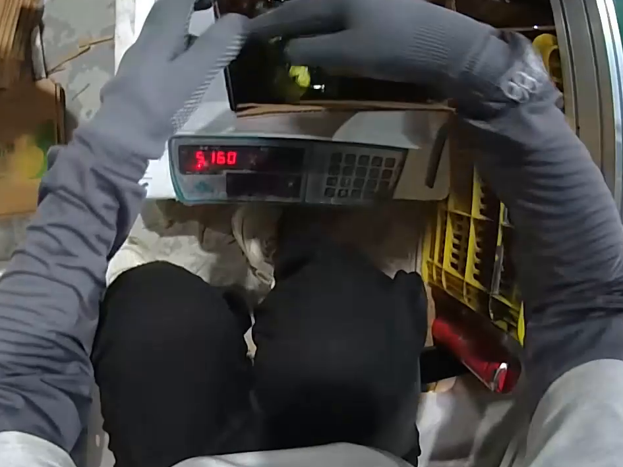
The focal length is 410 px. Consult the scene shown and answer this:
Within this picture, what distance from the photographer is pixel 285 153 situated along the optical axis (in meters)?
0.484

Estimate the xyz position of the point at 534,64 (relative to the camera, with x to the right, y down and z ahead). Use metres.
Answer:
(0.139, -0.103, 0.203)

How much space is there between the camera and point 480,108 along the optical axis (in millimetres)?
228

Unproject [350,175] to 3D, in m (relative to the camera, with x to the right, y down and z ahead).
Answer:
(0.050, -0.074, 0.514)

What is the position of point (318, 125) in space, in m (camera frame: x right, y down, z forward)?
(0.011, -0.120, 0.441)

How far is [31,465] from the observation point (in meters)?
0.167

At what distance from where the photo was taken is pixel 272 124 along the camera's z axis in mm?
436

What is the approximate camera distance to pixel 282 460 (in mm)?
243

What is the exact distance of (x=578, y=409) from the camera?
0.185 metres

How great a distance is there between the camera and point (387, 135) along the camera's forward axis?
0.473 meters

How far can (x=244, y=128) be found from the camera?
430 millimetres

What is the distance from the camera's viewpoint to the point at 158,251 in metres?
0.631
